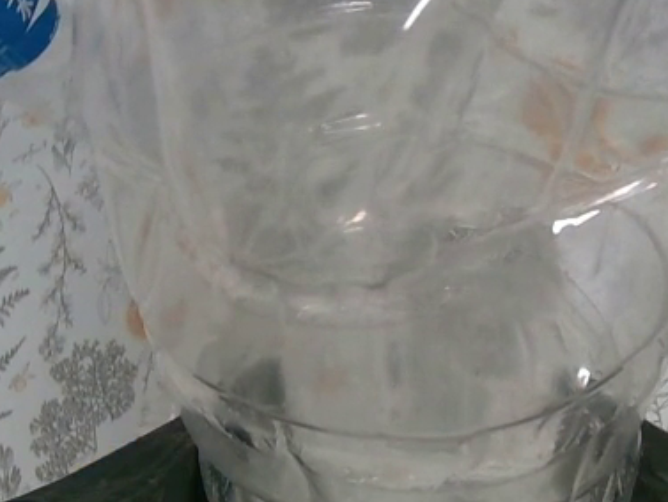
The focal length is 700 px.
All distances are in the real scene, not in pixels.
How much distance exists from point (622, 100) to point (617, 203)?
0.188ft

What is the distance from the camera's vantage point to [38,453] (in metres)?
0.41

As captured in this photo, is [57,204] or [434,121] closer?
[434,121]

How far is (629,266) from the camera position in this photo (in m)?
0.32

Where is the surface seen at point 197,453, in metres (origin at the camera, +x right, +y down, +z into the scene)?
(-0.019, 0.029, 0.101)

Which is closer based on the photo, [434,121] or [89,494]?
[89,494]

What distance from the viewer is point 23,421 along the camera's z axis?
415 mm

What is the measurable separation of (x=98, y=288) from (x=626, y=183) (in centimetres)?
30.2

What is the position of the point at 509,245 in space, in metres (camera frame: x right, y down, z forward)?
(0.091, -0.003, 0.354)

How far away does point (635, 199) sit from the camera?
13.12 inches

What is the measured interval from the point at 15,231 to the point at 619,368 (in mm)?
370

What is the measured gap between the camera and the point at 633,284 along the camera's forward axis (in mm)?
319

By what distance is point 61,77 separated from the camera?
1.374ft

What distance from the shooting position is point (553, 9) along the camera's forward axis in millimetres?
381

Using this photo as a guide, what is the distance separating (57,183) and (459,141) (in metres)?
0.26

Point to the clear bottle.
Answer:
[404,222]

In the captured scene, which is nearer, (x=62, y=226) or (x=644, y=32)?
(x=644, y=32)

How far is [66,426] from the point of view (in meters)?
0.40
